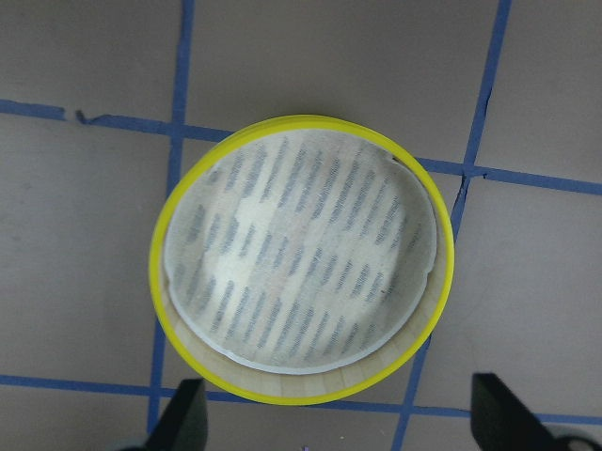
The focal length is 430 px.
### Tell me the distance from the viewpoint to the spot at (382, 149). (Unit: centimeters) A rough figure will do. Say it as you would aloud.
thirty-two centimetres

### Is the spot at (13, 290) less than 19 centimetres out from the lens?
nope

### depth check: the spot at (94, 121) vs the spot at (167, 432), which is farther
the spot at (94, 121)

